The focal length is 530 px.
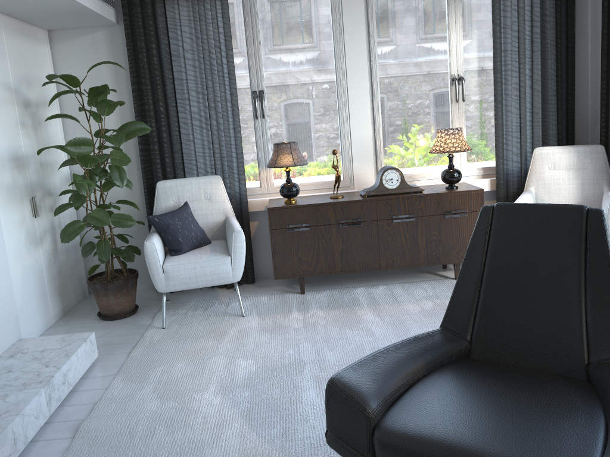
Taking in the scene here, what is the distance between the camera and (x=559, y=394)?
143 cm

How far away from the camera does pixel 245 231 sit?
12.3 feet

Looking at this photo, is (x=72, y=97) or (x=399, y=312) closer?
(x=399, y=312)

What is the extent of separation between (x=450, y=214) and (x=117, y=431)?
2.30 m

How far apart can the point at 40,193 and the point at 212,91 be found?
127 centimetres

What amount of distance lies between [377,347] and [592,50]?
108 inches

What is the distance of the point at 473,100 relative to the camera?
3813 millimetres

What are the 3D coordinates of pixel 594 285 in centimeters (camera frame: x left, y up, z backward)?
(-84, -23, -154)

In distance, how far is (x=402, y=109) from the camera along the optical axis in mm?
3805

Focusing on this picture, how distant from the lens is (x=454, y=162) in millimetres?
3856

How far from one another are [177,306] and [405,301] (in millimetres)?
1475

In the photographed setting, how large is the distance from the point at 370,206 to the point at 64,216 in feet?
6.84

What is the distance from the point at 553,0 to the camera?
3.59m

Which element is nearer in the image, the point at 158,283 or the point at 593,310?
the point at 593,310

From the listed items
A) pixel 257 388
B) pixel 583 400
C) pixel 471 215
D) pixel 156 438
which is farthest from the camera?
pixel 471 215

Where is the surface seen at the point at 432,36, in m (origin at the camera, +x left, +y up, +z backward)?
(-0.90, 1.21, -3.73)

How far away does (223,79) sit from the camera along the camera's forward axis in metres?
3.60

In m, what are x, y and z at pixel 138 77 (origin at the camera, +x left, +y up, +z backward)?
(1.13, 0.88, -3.59)

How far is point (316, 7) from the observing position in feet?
12.0

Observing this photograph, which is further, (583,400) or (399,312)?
(399,312)

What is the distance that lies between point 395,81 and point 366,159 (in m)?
0.60

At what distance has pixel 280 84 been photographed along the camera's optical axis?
3747mm

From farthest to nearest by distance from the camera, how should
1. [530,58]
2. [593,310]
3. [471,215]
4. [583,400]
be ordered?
[530,58]
[471,215]
[593,310]
[583,400]
